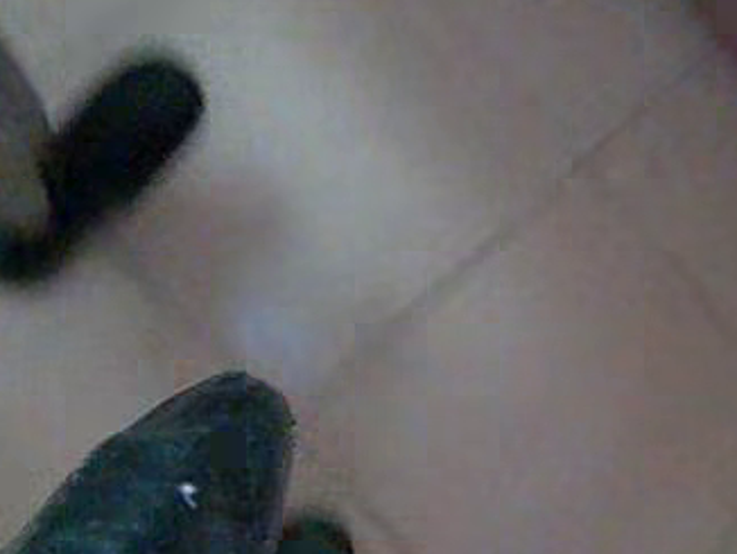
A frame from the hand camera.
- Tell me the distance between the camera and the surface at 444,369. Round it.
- 67 cm
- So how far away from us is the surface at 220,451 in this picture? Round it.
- 8 cm
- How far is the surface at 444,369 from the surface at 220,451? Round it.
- 59 cm
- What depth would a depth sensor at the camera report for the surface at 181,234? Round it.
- 66 cm
